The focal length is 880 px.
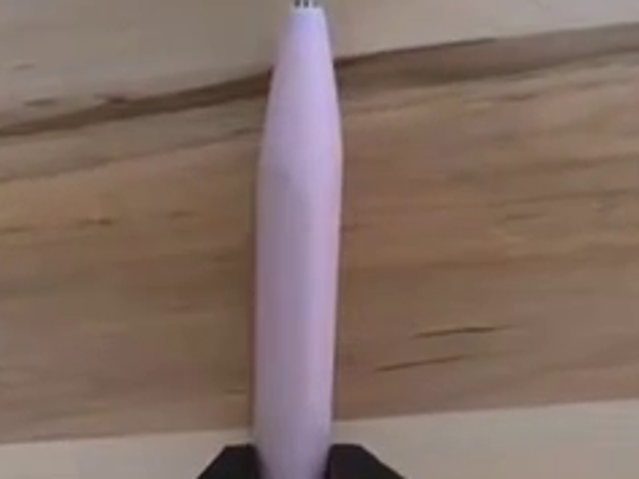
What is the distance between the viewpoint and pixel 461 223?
0.10m

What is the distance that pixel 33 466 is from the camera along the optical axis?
11.1 cm

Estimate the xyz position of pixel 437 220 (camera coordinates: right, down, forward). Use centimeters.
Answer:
(1.3, -0.2, 10.2)

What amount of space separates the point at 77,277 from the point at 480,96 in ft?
0.16

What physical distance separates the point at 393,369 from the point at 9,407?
1.93 inches

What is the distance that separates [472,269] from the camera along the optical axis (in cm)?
10.4

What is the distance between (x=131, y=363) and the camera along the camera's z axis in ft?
0.35

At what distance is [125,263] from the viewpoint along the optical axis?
4.03 inches

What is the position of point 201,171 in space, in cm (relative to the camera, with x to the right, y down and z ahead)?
(-1.3, -0.7, 9.9)

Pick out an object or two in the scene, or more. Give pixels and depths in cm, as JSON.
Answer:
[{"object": "pale salmon pencil", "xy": [291, 331], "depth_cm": 10.3}]

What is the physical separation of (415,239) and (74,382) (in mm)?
45

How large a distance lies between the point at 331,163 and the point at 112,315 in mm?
32

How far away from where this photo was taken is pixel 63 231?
0.10 metres

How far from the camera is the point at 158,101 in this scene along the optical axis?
0.316 feet

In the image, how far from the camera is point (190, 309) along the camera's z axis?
104 millimetres
